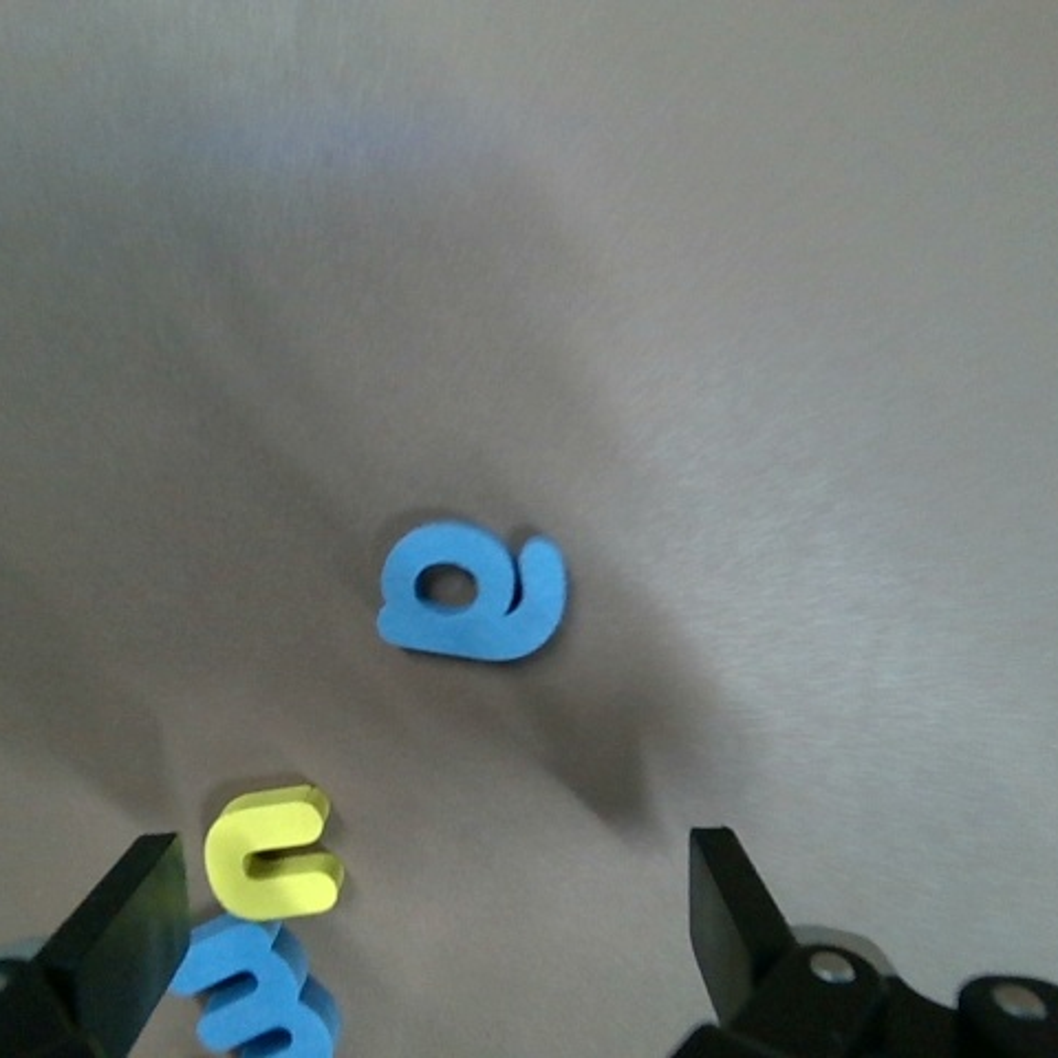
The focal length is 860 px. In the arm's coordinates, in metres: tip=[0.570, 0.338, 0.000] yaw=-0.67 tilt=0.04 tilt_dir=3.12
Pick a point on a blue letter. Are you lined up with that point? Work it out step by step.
Blue letter: pixel (472, 594)
Spot straight below the gripper: (442, 829)
Offset right in the image ≈ 0.007 m
Offset up in the image ≈ 0.048 m
Image right, in the arm's axes = (cos(yaw), sin(yaw)) = (cos(-0.67), sin(-0.67)) = (0.784, -0.621)
Image up, in the arm's axes = (-sin(yaw), cos(yaw)) = (0.621, 0.784)
Move = offset right × image right + offset up × image up = 0.007 × (0.784, -0.621) + 0.048 × (0.621, 0.784) = (0.035, 0.033) m
New position = tip + move = (0.570, 0.338) + (0.035, 0.033) = (0.605, 0.371) m
Distance to move = √(0.035² + 0.033²) = 0.048 m
Lined up (within 0.02 m)? 0.048 ≥ 0.02, so no
